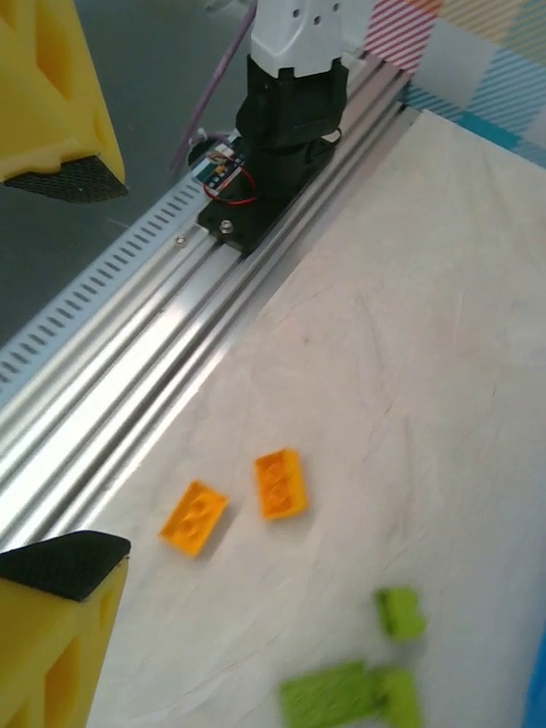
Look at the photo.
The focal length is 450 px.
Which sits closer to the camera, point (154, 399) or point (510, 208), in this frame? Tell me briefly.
Point (154, 399) is closer to the camera.

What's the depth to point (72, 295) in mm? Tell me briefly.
Around 418 millimeters.

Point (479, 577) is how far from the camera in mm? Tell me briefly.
Close to 351 millimeters.

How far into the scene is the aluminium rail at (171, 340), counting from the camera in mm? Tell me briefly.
It's about 411 millimeters away.

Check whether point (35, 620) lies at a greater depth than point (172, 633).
No.

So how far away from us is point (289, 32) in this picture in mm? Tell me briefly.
It's about 330 millimeters away.

